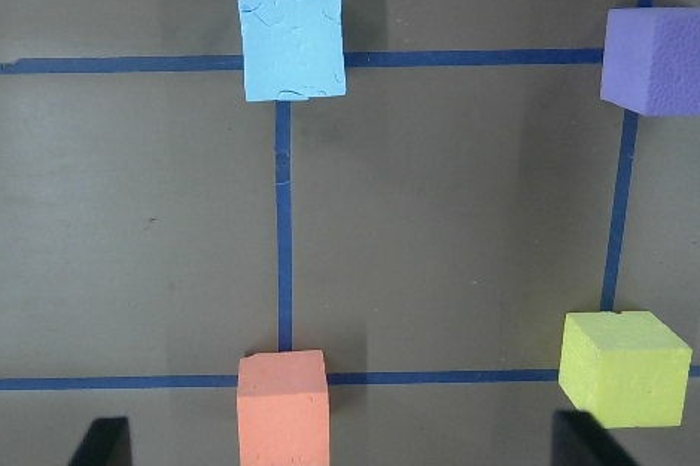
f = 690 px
Question: Sliding the purple cube located at x=675, y=61 away from the top blue block located at x=291, y=32? Push it left or right, as the camera sees it?
Answer: right

Question: Asked which side of the yellow cube located at x=626, y=365 the top blue block located at x=291, y=32 is on, which answer would be a lie, left or right?
Answer: right

Question: Copying the photo's arrangement of the orange cube located at x=280, y=387 and the yellow cube located at x=626, y=365 onto a shelf, which side would the yellow cube located at x=626, y=365 occupy, right or left?
Answer: right

Question: The purple cube located at x=675, y=61 gets reached by a sideways scan starting at the image centre if the scan goes which way, left or right?
Answer: right

